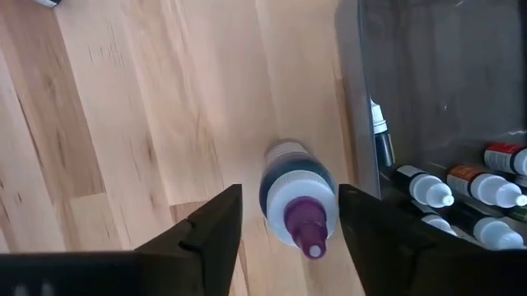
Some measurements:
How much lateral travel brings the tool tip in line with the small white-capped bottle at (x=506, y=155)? 139 mm right
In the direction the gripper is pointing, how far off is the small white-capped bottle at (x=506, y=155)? 58 mm
